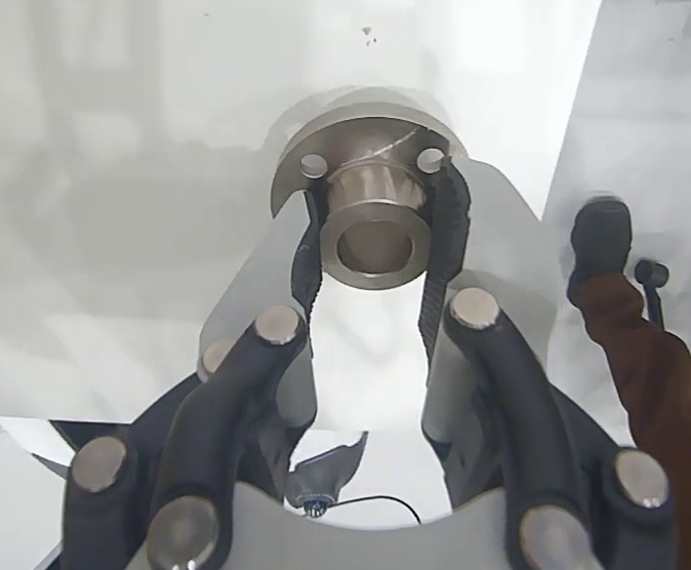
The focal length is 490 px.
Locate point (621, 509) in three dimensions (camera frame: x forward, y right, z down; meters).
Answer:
(0.066, 0.036, 0.030)

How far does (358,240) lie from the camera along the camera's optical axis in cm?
13.2

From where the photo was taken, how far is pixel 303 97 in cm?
12.9

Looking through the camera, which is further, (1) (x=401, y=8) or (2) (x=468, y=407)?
(1) (x=401, y=8)

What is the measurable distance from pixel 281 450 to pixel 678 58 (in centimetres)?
86.3

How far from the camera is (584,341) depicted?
113.7 centimetres

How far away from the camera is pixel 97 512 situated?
0.071 metres

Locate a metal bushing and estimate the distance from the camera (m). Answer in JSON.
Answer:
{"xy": [369, 245], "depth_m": 0.132}

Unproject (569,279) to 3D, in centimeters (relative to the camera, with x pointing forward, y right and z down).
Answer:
(98.3, 44.9, -0.7)

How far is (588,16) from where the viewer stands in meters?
0.107

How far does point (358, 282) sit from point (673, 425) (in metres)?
0.730

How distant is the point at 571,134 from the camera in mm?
771

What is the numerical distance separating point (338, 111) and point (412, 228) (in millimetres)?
36

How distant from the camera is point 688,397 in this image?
2.256 feet

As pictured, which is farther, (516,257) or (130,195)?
(130,195)

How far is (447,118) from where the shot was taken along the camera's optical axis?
0.130 metres

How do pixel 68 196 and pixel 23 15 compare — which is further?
pixel 68 196

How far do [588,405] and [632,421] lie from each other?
22.68 inches
